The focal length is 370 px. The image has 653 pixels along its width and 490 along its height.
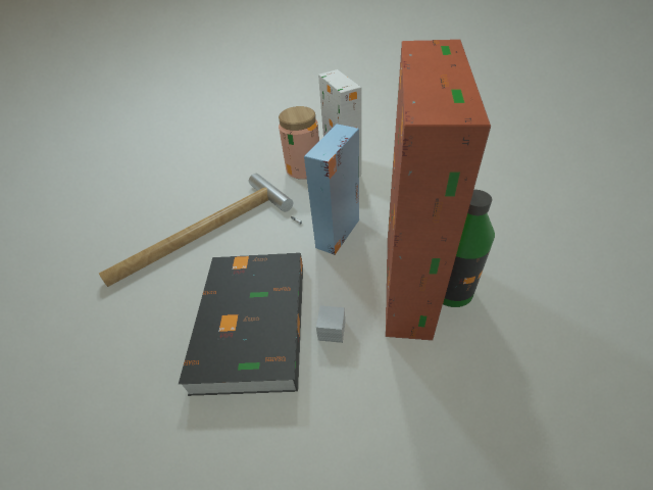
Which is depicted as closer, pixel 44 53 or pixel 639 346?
pixel 639 346

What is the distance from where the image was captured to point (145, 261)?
0.587 m

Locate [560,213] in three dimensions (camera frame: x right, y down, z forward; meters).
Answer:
(0.392, -0.052, 0.623)

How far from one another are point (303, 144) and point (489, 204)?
37.9 centimetres

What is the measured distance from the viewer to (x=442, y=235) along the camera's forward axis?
0.344 meters

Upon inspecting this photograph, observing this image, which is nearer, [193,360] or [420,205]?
[420,205]

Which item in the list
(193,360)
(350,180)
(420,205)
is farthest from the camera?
(350,180)

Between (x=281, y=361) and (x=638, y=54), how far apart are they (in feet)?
4.272

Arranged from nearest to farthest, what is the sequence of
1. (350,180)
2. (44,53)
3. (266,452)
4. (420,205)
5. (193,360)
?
(420,205)
(266,452)
(193,360)
(350,180)
(44,53)

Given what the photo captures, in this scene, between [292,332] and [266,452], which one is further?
[292,332]

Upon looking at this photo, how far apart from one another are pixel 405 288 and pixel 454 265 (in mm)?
87

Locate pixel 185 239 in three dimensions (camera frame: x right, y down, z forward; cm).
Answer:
(-23.3, -0.9, 61.4)

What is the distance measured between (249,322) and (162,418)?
14.4 cm

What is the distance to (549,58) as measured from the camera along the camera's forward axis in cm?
106.8

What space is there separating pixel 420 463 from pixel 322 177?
0.347 m

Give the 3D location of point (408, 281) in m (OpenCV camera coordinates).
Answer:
(0.088, 0.039, 0.397)

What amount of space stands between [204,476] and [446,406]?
0.271 m

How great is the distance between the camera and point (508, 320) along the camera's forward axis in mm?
490

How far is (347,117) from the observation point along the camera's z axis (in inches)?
24.92

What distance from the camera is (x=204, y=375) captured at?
42.9 cm

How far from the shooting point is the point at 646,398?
411mm

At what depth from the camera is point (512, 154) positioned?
2.462 ft

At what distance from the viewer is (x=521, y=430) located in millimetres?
397
